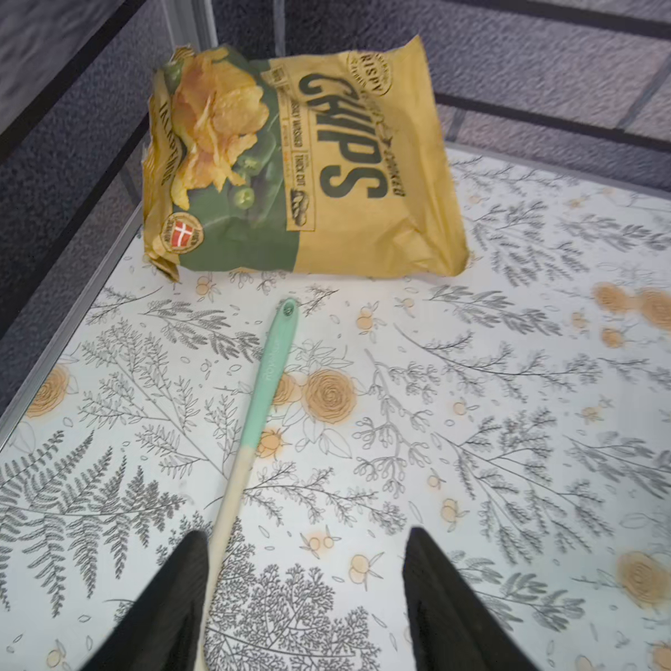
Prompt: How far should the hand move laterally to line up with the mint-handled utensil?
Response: Left: 1.4 cm.

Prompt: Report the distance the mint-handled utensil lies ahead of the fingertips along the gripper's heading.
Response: Roughly 19.9 cm.

